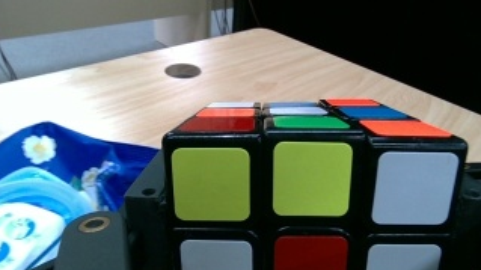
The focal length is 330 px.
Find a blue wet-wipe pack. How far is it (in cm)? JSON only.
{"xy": [56, 175], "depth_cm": 23.1}
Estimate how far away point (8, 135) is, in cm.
30.6
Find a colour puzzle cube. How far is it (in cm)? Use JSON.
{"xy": [311, 184], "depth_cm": 6.8}
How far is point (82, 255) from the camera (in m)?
0.06
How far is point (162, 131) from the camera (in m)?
0.34
